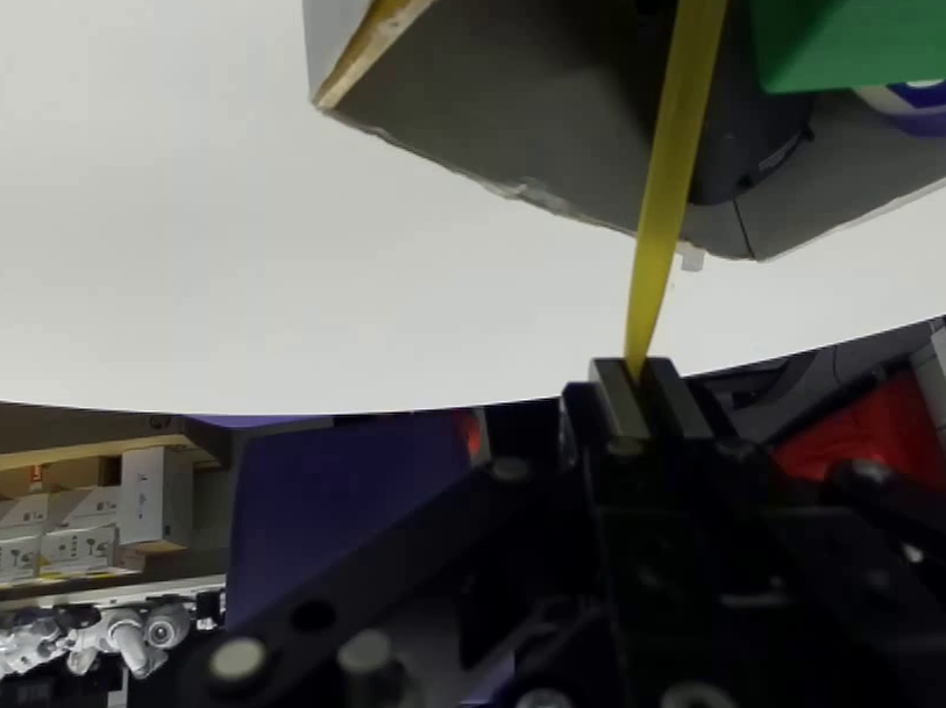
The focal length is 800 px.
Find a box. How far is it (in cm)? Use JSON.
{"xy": [155, 467], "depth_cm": 189.0}
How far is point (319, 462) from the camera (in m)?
1.38
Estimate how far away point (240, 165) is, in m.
0.34
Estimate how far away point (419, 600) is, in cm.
9.7
